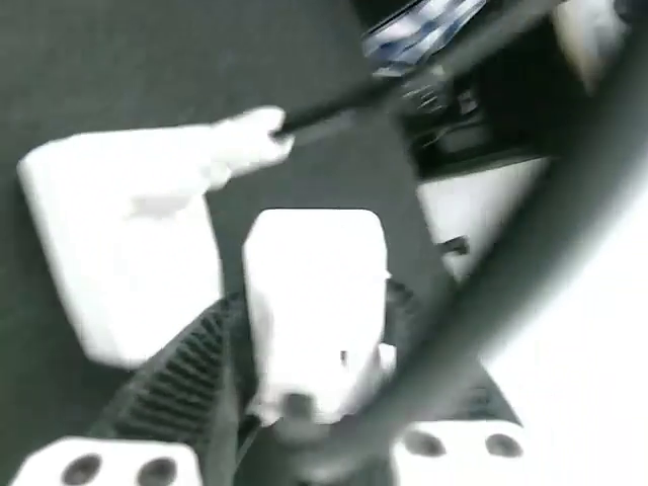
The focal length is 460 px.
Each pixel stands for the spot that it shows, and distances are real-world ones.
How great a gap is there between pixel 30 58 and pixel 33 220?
0.114 ft

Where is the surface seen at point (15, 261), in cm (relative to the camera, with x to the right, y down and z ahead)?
(-6.0, 0.5, 9.1)

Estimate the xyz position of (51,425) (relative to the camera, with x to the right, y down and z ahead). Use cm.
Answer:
(-5.4, 3.8, 9.3)

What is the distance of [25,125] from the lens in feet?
0.314

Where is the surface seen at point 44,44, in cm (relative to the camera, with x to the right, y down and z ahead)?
(-6.0, -4.2, 10.0)

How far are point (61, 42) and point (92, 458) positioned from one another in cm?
8.7

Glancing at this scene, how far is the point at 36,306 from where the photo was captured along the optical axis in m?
0.093

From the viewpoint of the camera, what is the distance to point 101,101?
0.108m

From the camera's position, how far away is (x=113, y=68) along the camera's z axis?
0.369 feet

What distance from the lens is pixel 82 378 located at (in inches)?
3.84

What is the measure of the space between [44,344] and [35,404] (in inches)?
0.45

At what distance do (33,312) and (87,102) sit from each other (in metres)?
0.048

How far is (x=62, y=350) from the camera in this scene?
0.095 m

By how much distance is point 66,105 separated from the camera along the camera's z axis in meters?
0.102

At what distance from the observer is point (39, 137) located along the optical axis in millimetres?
97

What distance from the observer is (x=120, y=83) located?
11.6 cm

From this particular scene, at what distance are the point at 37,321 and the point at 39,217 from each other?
21 millimetres
